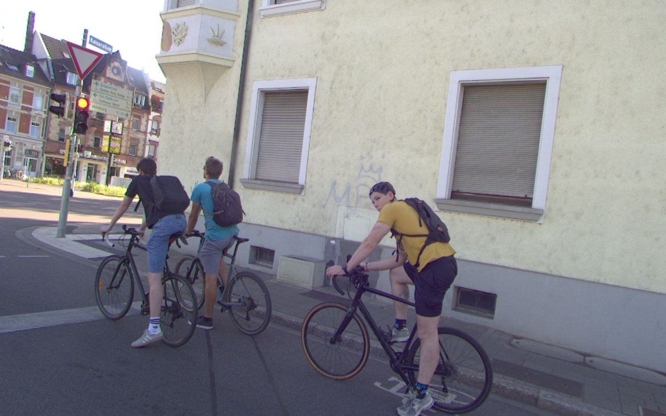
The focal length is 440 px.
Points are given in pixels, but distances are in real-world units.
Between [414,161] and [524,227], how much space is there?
6.21ft

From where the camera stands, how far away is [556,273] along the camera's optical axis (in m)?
5.98

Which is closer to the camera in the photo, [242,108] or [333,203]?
[333,203]

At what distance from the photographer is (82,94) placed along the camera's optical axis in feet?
188

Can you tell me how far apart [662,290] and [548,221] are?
1.47 meters

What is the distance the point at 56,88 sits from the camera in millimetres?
54861

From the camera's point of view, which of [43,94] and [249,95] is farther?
[43,94]

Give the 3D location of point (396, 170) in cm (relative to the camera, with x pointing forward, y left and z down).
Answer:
(723, -104, -58)

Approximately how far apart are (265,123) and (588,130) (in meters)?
5.65

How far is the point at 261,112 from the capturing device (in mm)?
8910

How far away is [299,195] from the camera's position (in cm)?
817

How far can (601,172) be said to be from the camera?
19.0 feet

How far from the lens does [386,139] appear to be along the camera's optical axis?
735 centimetres

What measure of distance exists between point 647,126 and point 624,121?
259 millimetres

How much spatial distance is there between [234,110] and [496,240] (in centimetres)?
572

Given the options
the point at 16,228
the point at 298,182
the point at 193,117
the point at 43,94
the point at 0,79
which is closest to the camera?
the point at 298,182

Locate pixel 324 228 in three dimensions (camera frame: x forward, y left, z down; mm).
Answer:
(7883, 148, 361)

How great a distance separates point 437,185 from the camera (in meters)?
6.88

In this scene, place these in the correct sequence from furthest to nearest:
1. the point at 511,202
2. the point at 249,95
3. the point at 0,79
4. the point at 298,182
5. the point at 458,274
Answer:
the point at 0,79
the point at 249,95
the point at 298,182
the point at 511,202
the point at 458,274

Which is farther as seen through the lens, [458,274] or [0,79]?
[0,79]

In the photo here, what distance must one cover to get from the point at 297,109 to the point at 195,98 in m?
2.65

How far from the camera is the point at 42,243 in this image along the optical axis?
9.23m

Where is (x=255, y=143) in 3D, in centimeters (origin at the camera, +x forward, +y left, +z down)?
(886, 156, -124)
